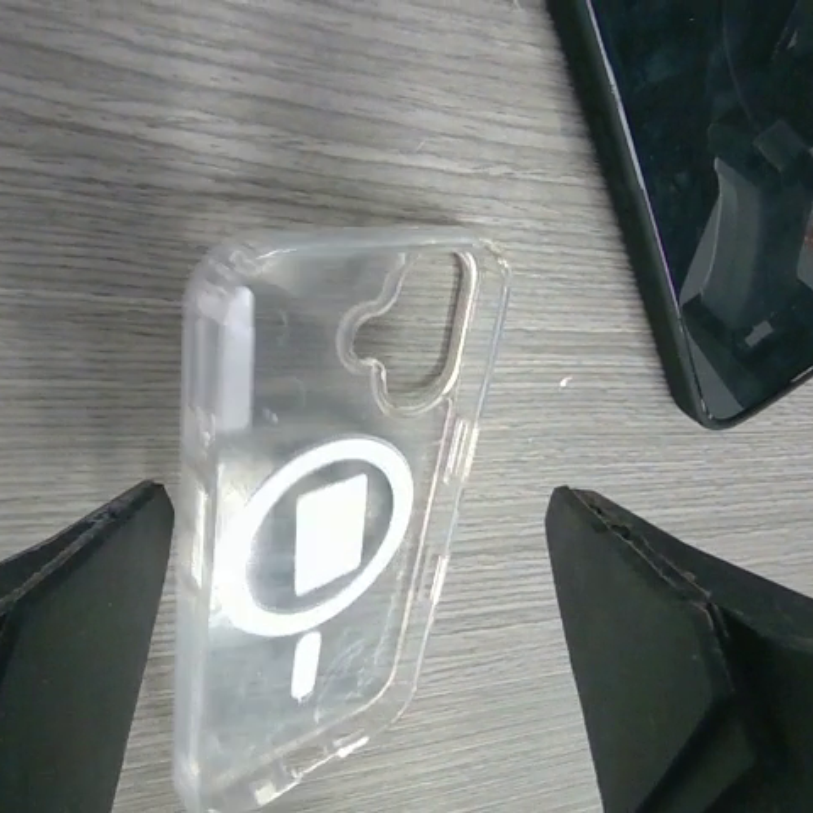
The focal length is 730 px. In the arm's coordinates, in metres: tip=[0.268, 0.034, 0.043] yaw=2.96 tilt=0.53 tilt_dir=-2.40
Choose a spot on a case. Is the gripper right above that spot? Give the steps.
Case: pixel (327, 458)
Going straight down, the gripper lands at: (326, 430)
Offset right in the image ≈ 0.000 m
Offset up in the image ≈ -0.008 m
Image right, in the arm's axes = (cos(yaw), sin(yaw)) = (cos(2.96), sin(2.96)) = (-0.984, 0.181)
Image up, in the arm's axes = (-sin(yaw), cos(yaw)) = (-0.181, -0.984)
Move = offset right × image right + offset up × image up = 0.000 × (-0.984, 0.181) + (-0.008) × (-0.181, -0.984) = (0.001, 0.008) m
Goal = tip + move = (0.268, 0.034) + (0.001, 0.008) = (0.269, 0.042) m
Distance to move = √(0.001² + 0.008²) = 0.008 m
Lined up (within 0.02 m)? 0.008 < 0.02, so yes
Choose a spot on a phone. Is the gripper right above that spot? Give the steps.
Phone: pixel (735, 88)
Going straight down, the gripper lands at: (326, 430)
Offset right in the image ≈ 0.096 m
Offset up in the image ≈ 0.076 m
Image right, in the arm's axes = (cos(yaw), sin(yaw)) = (cos(2.96), sin(2.96)) = (-0.984, 0.181)
Image up, in the arm's axes = (-sin(yaw), cos(yaw)) = (-0.181, -0.984)
Move = offset right × image right + offset up × image up = 0.096 × (-0.984, 0.181) + 0.076 × (-0.181, -0.984) = (-0.108, -0.057) m
Goal = tip + move = (0.268, 0.034) + (-0.108, -0.057) = (0.160, -0.023) m
Distance to move = √((-0.108)² + (-0.057)²) = 0.122 m
Lined up (within 0.02 m)? 0.122 ≥ 0.02, so no
